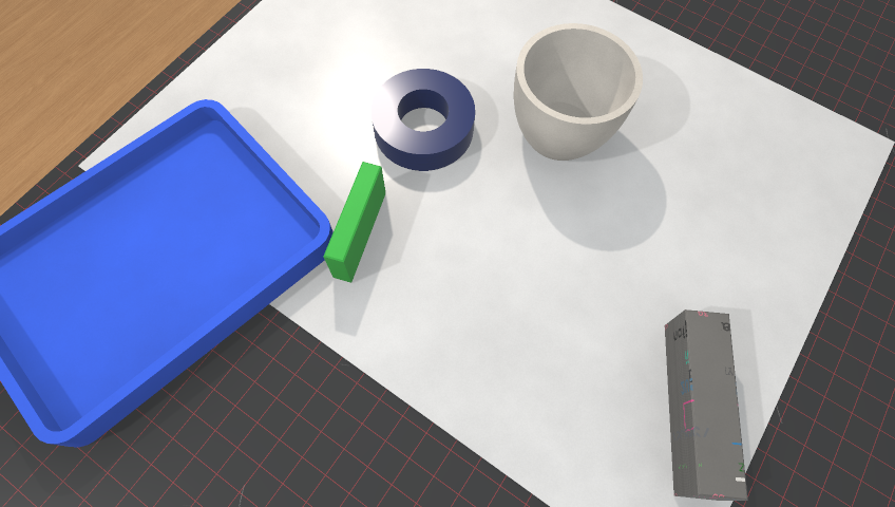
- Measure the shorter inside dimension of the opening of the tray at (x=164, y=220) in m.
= 0.119
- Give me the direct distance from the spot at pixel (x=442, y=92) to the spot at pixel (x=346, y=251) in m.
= 0.127
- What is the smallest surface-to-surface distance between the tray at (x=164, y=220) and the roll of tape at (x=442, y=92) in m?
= 0.057
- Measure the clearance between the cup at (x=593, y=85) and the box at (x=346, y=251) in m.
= 0.087
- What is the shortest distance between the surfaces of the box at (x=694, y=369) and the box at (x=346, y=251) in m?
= 0.178
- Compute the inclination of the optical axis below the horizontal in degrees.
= 67
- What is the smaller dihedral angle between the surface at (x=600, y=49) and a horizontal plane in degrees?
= 88
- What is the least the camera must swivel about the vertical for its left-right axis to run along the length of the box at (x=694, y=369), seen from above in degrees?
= 85
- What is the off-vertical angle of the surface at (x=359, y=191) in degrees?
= 90
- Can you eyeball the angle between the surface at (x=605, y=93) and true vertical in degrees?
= 14
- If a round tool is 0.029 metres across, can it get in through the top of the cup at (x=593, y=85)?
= Yes.
